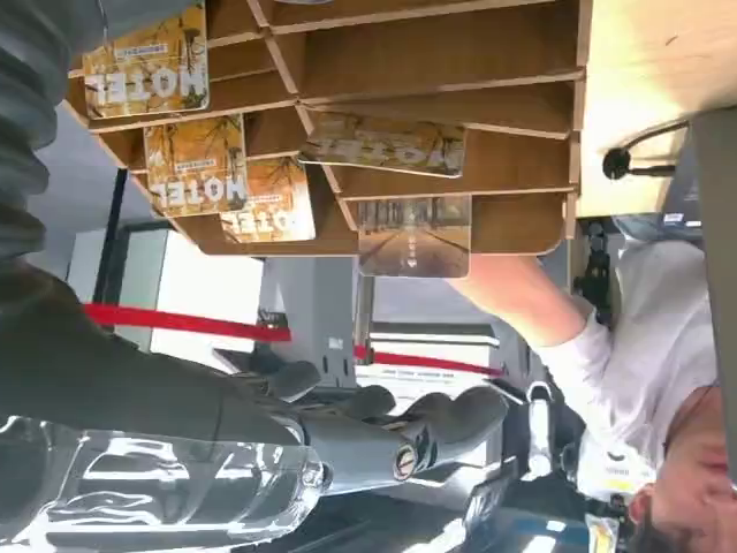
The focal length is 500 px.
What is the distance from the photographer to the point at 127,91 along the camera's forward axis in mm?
169

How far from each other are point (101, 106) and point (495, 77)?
131 millimetres

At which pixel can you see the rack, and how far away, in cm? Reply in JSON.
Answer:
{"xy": [433, 59], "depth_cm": 15.4}

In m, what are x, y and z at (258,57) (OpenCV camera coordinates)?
(-0.039, -0.079, 0.179)

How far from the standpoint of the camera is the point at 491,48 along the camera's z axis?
148mm

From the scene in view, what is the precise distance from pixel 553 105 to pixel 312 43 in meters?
0.08

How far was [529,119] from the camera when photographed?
0.523 ft

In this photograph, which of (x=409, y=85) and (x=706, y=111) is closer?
(x=409, y=85)

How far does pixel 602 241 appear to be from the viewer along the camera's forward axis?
246.5cm

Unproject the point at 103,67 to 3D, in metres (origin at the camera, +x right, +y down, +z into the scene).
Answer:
(-0.089, -0.071, 0.169)

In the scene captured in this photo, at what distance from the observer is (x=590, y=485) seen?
1.85m

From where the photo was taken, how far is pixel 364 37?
0.17 m

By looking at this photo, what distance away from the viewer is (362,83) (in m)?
0.16

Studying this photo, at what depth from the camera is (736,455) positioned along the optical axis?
22.4 cm

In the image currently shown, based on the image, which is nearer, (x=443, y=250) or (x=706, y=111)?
(x=443, y=250)

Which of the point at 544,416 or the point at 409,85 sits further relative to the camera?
the point at 544,416

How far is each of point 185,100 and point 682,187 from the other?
0.43 m
